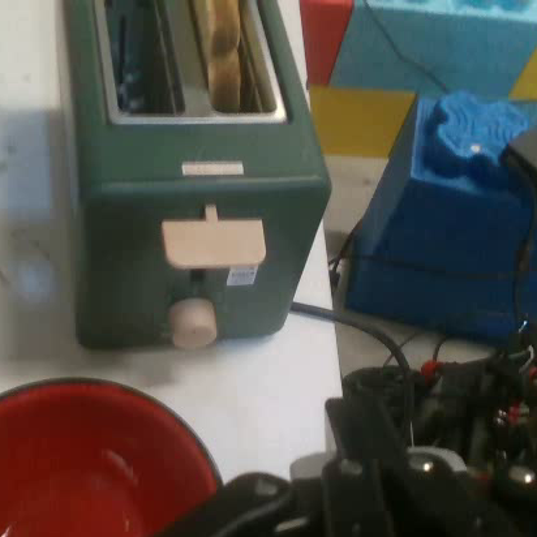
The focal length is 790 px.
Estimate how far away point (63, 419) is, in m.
0.422
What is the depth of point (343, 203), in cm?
134.7
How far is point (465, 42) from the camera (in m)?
1.175
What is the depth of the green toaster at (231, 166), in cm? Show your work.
True size ≈ 12.5 cm
Edge pixels: (72, 177), (323, 161)
Apparent size = √((323 - 72)² + (177 - 161)²) = 252 px
Depth = focal length · true size / apparent size = 790 · 12.5 / 252 = 39.2 cm
